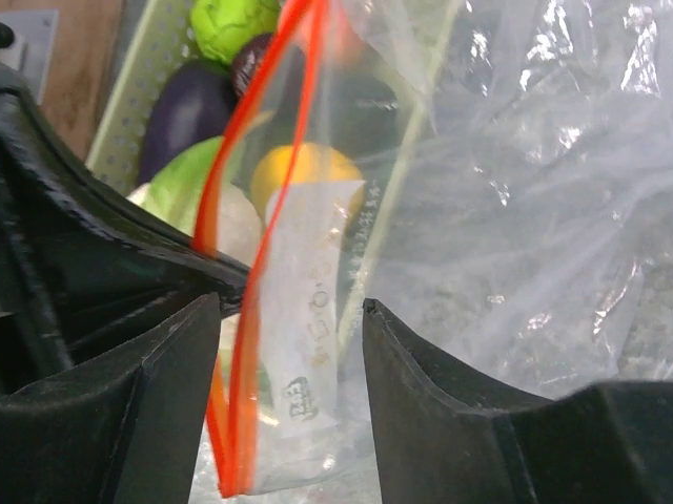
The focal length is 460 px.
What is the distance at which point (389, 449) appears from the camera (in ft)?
0.319

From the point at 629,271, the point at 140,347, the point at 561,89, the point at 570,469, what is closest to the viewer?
the point at 570,469

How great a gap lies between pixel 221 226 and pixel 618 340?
10.16 inches

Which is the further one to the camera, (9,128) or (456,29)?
(456,29)

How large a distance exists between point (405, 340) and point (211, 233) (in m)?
0.104

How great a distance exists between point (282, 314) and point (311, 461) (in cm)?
16.7

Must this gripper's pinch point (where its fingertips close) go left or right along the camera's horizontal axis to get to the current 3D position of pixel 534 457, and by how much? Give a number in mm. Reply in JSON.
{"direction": "right", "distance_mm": 34}

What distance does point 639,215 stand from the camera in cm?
30.8

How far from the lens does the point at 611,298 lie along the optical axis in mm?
305

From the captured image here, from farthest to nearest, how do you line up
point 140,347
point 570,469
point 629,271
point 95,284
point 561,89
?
point 561,89, point 629,271, point 95,284, point 140,347, point 570,469

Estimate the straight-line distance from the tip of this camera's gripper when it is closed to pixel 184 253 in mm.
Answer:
45

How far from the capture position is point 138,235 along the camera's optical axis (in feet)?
0.475

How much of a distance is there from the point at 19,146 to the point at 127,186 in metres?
0.244

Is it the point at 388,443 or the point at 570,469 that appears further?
the point at 388,443

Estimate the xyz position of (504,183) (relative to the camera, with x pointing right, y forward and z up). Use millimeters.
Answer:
(117, 328, 48)

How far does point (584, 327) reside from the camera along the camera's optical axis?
0.306m

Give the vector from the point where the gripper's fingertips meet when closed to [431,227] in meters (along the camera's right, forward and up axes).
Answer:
(0.084, 0.185, 0.036)

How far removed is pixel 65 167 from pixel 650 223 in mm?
334

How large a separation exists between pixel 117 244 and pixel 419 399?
110mm

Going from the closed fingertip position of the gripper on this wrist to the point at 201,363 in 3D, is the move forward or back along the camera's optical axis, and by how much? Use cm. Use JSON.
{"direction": "back", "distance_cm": 2.9}

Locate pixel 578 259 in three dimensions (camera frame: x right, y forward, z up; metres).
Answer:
(0.160, 0.312, -0.005)

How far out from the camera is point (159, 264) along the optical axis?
0.158 m

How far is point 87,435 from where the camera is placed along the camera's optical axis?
0.192ft

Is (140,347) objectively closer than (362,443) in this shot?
Yes

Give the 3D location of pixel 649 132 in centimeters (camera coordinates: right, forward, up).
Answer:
(20.7, 31.4, 7.9)

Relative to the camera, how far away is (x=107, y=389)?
0.070 m

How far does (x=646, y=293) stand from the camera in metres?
0.301
